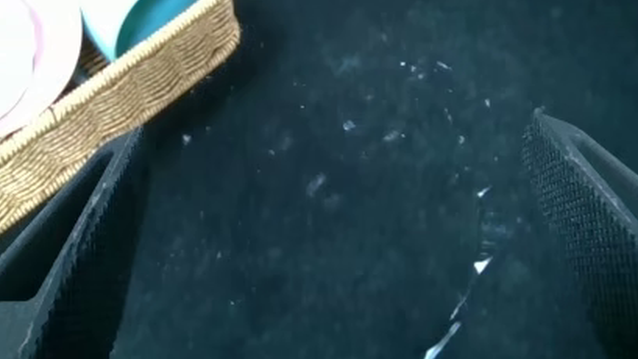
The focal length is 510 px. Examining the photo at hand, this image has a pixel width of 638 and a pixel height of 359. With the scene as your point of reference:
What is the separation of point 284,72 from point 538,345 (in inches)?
9.22

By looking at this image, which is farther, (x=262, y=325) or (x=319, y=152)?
(x=319, y=152)

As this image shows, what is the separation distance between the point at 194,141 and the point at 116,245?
24.2 cm

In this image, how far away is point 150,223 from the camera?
1.000 ft

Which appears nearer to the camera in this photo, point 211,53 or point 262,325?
point 262,325

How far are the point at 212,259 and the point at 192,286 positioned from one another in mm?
19

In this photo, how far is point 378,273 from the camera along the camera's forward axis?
1.018 ft

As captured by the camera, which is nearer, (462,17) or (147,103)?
(147,103)

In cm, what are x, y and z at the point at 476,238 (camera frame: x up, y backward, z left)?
(-3.6, -32.4, -9.9)

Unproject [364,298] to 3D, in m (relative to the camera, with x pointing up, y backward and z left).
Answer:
(-0.070, -0.304, -0.026)

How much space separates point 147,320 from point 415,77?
236 millimetres

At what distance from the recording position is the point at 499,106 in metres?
0.357

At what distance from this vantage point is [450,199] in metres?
0.331

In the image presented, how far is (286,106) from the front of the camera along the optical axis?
33.9 centimetres

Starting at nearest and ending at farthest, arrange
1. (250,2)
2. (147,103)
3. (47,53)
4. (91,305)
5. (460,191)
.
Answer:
(91,305) < (47,53) < (147,103) < (460,191) < (250,2)

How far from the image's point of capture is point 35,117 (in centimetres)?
25.1

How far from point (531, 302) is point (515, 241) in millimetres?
37

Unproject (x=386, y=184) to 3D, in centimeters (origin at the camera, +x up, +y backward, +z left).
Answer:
(-0.3, -32.9, -4.3)

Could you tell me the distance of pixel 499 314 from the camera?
311mm

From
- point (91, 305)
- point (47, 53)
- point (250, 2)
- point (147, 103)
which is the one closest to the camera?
point (91, 305)

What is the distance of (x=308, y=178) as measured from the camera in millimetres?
325

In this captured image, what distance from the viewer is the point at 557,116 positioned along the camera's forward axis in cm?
36.0

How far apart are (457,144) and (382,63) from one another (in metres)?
0.077
